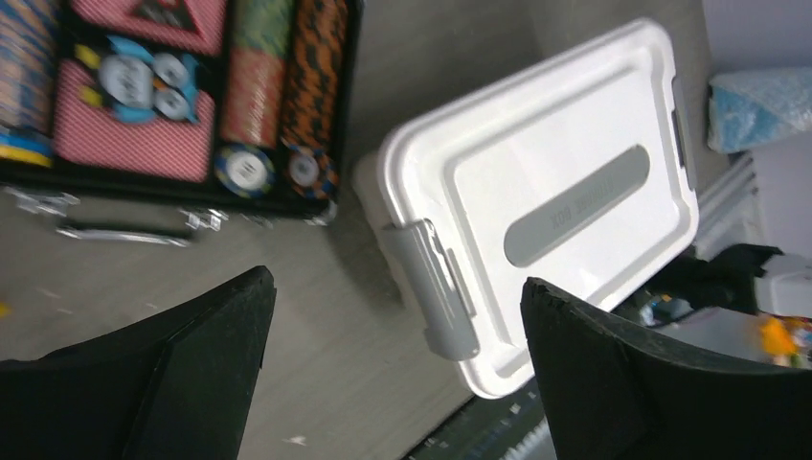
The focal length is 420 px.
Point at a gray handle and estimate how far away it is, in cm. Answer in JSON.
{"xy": [413, 241], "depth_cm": 26.1}
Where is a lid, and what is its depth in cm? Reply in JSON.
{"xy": [533, 177], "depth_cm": 29.8}
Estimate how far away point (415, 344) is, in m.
0.452
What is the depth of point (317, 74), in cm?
32.7
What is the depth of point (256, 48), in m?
0.303
